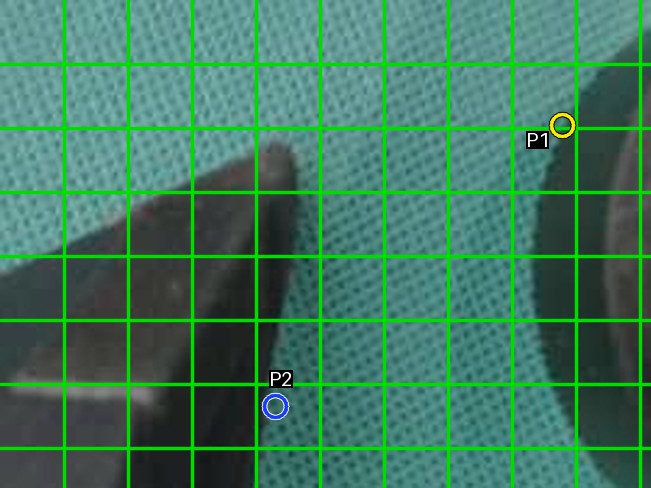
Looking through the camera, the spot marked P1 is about 19 cm away.
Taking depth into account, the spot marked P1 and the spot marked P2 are 5 cm apart.
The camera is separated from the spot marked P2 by 17 cm.
